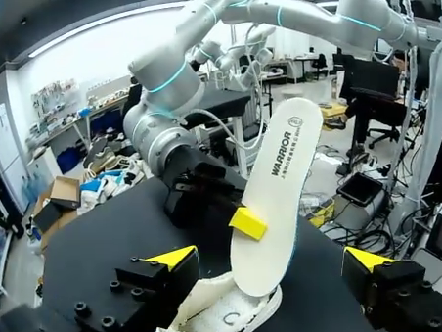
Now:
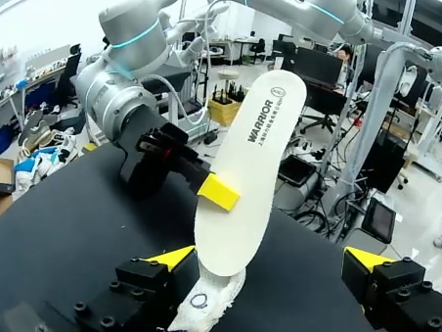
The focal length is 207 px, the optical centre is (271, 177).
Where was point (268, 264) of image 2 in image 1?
[305, 291]
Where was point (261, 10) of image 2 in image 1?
[295, 28]
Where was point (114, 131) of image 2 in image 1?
[159, 169]
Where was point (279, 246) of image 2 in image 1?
[320, 273]
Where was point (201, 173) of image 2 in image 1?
[231, 207]
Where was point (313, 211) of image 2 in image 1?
[379, 230]
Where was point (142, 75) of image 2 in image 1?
[183, 113]
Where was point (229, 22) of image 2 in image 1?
[285, 40]
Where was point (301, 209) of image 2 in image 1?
[367, 228]
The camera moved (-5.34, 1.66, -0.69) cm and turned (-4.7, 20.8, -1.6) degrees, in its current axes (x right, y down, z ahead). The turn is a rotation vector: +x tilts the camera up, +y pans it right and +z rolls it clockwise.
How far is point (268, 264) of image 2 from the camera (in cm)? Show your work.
In image 1: (305, 291)
Lens distortion: too large to triangulate
Depth by eye ≈ 30.4 cm
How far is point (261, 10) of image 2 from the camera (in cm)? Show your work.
In image 1: (295, 28)
Lens distortion: too large to triangulate
Depth by eye ≈ 41.3 cm
